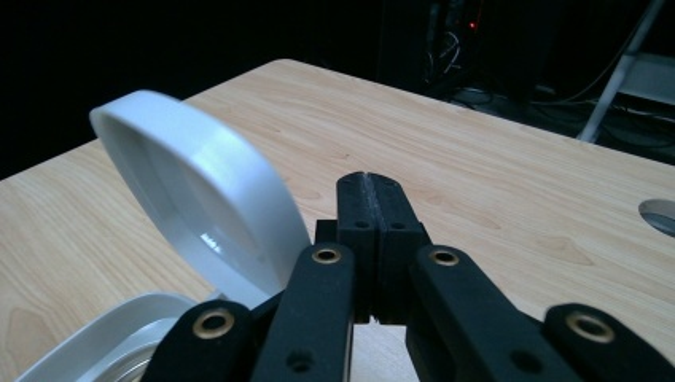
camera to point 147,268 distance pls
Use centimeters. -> 27.1
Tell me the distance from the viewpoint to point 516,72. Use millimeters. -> 1799
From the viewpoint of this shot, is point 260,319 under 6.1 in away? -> yep
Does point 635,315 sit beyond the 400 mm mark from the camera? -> nope
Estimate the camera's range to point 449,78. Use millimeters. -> 1939
